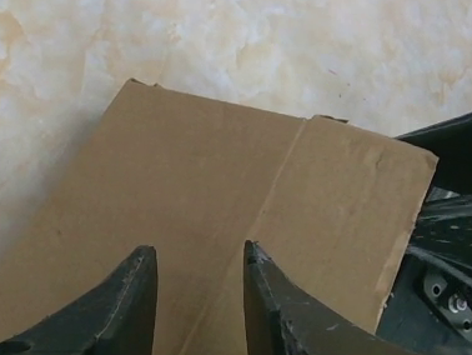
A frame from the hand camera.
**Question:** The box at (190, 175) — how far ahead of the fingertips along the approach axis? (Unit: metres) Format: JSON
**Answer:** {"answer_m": 0.053}

